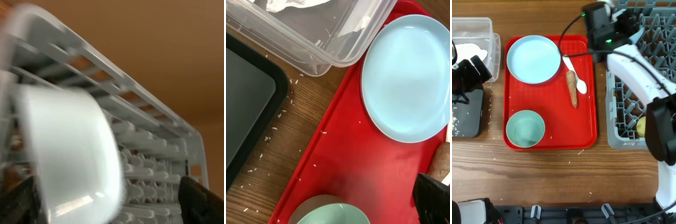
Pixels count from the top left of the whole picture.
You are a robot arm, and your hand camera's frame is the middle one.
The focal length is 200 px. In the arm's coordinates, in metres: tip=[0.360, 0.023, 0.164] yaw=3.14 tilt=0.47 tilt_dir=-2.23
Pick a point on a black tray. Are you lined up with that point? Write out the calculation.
Black tray: at (235, 81)
Where the gripper would land: (276, 126)
Offset right in the image ≈ -0.048 m
Offset up in the image ≈ 0.058 m
Image right, in the arm's axes = (cos(yaw), sin(yaw)) = (cos(3.14), sin(3.14)) = (-1.000, 0.002)
Image up, in the arm's axes = (-sin(yaw), cos(yaw)) = (-0.002, -1.000)
Move = offset right * image right + offset up * image up = -0.048 * (-1.000, 0.002) + 0.058 * (-0.002, -1.000) = (0.048, -0.058) m
Target = tip + move = (0.360, 0.023) + (0.048, -0.058) = (0.408, -0.035) m
Distance to move = sqrt(0.048^2 + (-0.058)^2) = 0.075 m
Lined up (within 0.02 m)? 0.075 >= 0.02, so no
